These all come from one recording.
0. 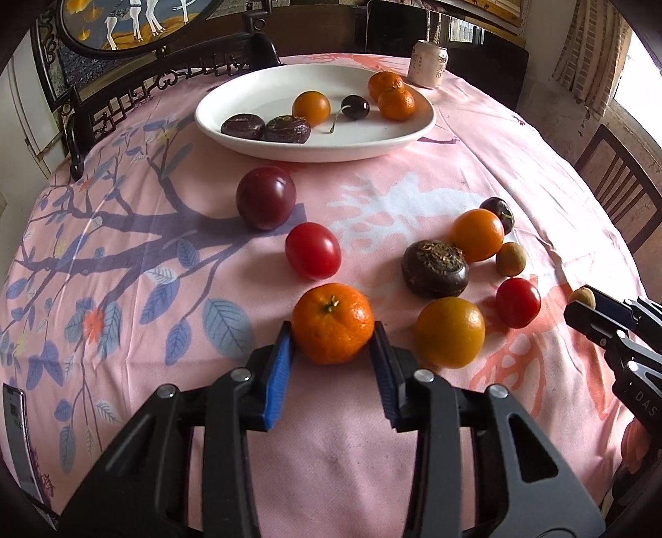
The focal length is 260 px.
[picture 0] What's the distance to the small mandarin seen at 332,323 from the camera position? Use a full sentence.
The camera sees the small mandarin seen at 332,323 at a depth of 10.3 centimeters.
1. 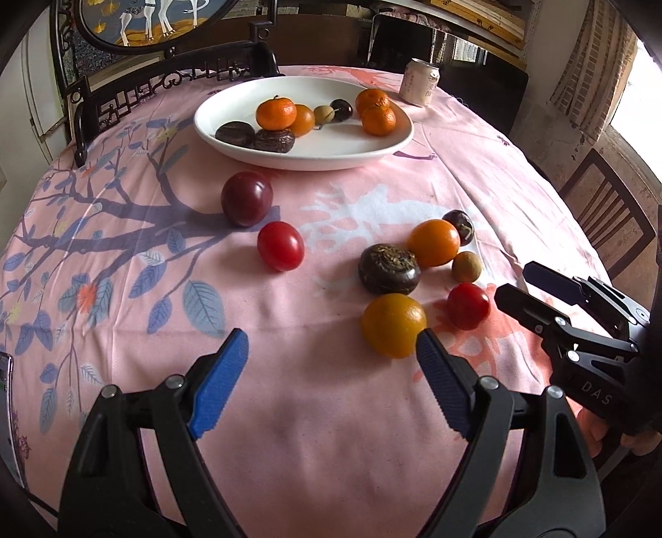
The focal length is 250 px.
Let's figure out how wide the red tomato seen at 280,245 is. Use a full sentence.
The true width of the red tomato seen at 280,245 is 2.8 centimeters.
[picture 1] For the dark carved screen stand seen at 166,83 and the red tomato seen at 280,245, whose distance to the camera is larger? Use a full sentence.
Given the dark carved screen stand seen at 166,83 and the red tomato seen at 280,245, the farther one from the lens is the dark carved screen stand.
